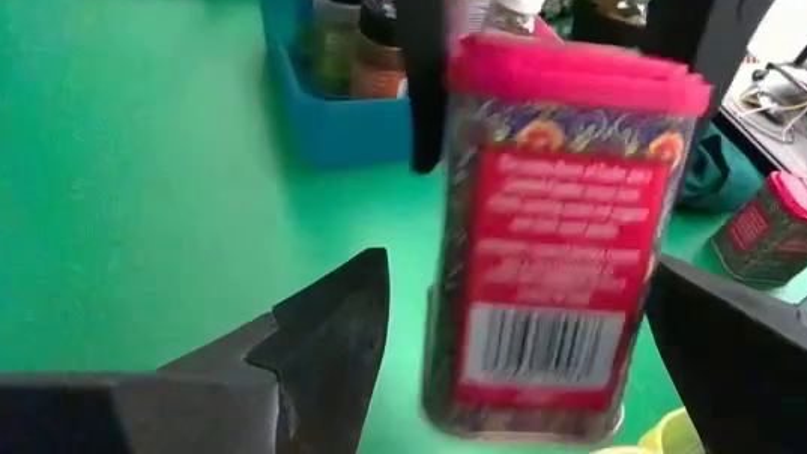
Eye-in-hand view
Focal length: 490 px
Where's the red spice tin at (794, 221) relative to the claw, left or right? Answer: Hmm, right.
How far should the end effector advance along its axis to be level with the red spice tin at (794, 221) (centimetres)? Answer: About 22.3 cm, forward only.
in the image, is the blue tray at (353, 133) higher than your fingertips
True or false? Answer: True.
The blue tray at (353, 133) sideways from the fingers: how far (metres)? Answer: About 0.094 m left, I think.
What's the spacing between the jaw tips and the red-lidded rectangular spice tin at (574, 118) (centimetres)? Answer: 4.2 cm away.
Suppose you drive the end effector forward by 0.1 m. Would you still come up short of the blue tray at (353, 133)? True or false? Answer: true
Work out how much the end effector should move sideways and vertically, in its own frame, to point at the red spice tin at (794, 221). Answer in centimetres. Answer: Move the gripper 21.9 cm right and 9.2 cm down.
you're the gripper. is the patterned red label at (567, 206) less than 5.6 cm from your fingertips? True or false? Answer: true
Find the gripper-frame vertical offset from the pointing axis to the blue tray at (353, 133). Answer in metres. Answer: The TCP, moving up or down in the gripper's own frame to center on the blue tray at (353, 133), needs to go 0.028 m down.
